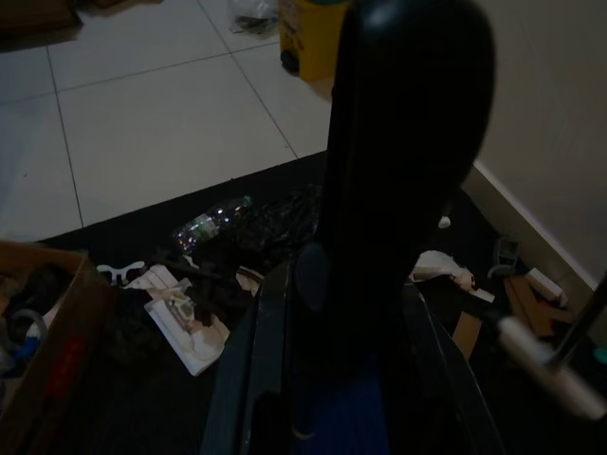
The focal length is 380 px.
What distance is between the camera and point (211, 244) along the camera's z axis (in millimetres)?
693

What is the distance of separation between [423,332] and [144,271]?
684 mm

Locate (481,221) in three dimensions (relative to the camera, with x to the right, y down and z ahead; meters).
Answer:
(0.377, -0.014, 0.803)

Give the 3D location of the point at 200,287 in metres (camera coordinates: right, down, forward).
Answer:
(-0.179, 0.103, 0.647)

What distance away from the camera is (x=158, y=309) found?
634mm

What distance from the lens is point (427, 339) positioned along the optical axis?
0.07 metres

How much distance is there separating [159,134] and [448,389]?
3.084 ft

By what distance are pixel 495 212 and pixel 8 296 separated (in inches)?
34.64

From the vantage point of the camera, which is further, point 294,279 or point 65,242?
point 65,242

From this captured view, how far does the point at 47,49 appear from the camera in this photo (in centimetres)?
103.4

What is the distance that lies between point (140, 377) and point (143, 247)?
240 millimetres

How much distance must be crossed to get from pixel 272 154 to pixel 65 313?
0.54m

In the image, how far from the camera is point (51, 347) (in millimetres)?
475

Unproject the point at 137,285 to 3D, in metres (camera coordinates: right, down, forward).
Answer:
(-0.292, 0.101, 0.656)

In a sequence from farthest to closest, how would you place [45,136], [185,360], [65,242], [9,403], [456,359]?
[45,136], [65,242], [185,360], [9,403], [456,359]

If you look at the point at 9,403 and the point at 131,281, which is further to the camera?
the point at 131,281

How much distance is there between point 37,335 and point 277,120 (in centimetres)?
66.7

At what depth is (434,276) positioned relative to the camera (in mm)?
676

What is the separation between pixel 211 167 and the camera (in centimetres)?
84.8

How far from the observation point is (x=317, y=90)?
3.337ft

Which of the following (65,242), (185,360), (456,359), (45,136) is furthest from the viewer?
(45,136)

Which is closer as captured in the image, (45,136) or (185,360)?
(185,360)

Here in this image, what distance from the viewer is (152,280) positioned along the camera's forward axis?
66.4 cm
